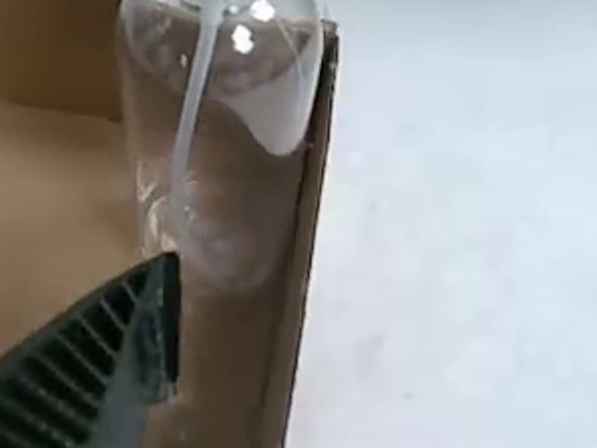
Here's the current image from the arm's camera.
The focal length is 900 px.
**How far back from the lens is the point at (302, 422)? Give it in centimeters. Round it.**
roughly 23 cm

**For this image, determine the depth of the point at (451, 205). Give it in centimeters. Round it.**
roughly 28 cm

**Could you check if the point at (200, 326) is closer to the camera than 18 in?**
yes

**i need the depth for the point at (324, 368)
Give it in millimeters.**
roughly 242 mm

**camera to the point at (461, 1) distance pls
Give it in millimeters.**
roughly 326 mm

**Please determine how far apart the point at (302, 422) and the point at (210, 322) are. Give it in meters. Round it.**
roughly 0.04 m

